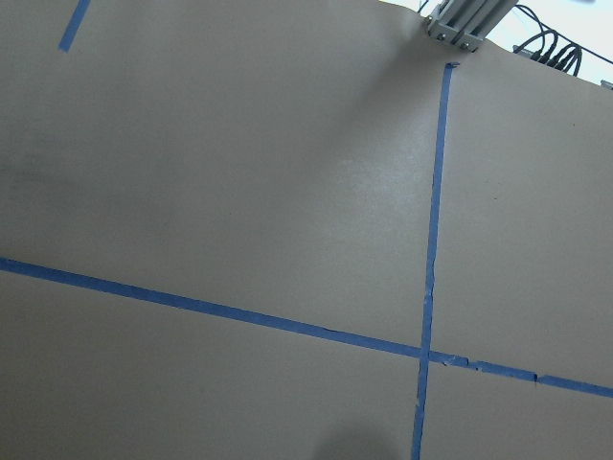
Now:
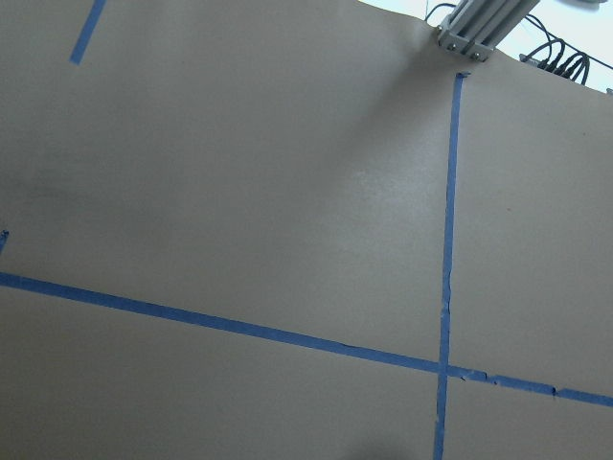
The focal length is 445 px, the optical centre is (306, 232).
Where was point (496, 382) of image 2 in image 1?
[478, 368]
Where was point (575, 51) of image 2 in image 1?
[568, 42]
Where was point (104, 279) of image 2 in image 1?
[91, 262]
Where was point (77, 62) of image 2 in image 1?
[65, 50]
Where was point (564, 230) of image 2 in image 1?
[550, 220]
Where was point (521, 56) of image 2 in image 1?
[514, 47]
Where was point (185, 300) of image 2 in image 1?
[170, 284]
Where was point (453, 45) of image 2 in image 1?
[443, 35]
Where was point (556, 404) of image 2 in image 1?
[538, 390]
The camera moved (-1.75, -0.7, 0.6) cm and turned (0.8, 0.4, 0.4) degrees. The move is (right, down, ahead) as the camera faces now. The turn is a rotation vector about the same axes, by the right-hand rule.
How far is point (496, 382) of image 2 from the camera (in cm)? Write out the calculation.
Match in image 1: (478, 368)
Lens distortion: small
Without the rotation = (478, 368) rotated by (-0.8, -0.4, -0.4) degrees = (476, 373)
Parallax in x = 476 - 496 = -20 px
Pixels from centre = 476 - 306 = 170 px
Depth = (focal length * move right - pixels from centre * move ahead) / parallax = (445 * (-1.75) - 170 * 0.6) / (-20) = (-778.75 - 102) / (-20) = -880.75 / (-20) = 44.0 cm
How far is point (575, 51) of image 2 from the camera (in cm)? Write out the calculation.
Match in image 1: (568, 42)
Lens distortion: small
Without the rotation = (568, 42) rotated by (-0.8, -0.4, -0.4) degrees = (561, 48)
Parallax in x = 561 - 575 = -14 px
Pixels from centre = 561 - 306 = 255 px
Depth = (focal length * move right - pixels from centre * move ahead) / parallax = (445 * (-1.75) - 255 * 0.6) / (-14) = (-778.75 - 153) / (-14) = -931.75 / (-14) = 66.6 cm
